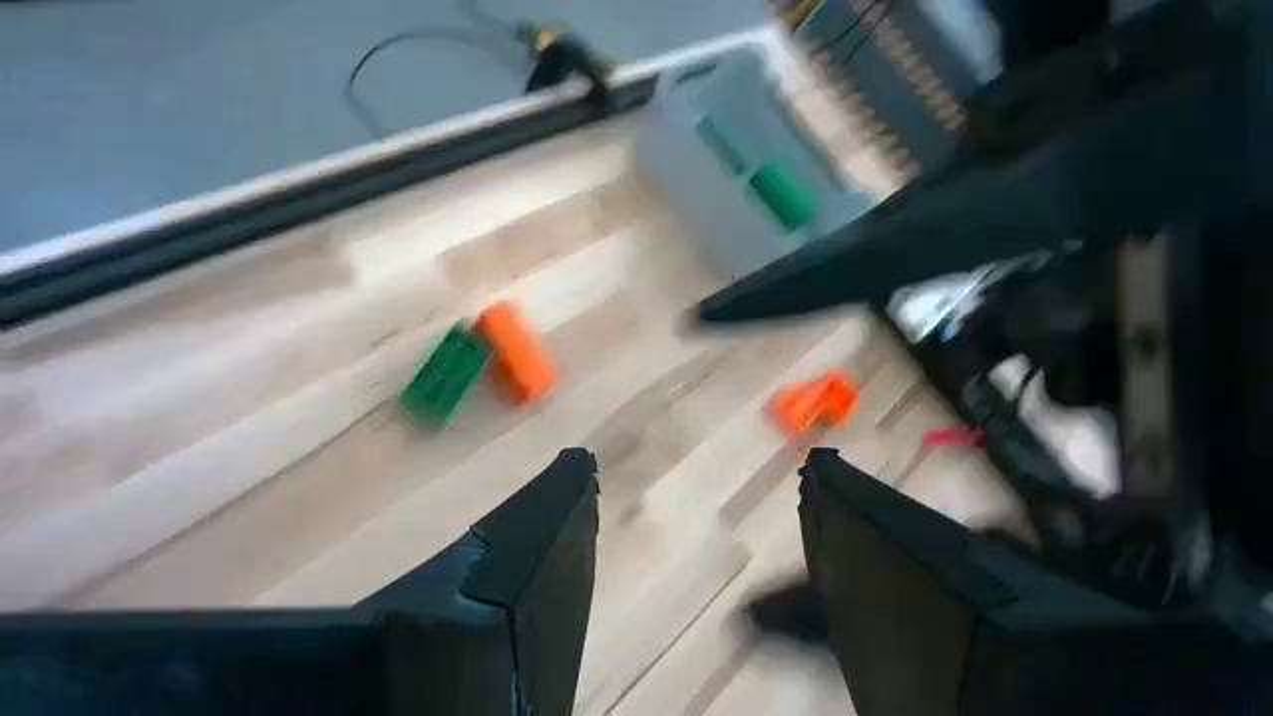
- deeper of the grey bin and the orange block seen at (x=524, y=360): grey bin
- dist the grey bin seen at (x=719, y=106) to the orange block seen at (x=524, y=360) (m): 0.359
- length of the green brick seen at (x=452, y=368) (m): 0.064
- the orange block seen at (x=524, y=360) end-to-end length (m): 0.065
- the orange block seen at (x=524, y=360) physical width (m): 0.032
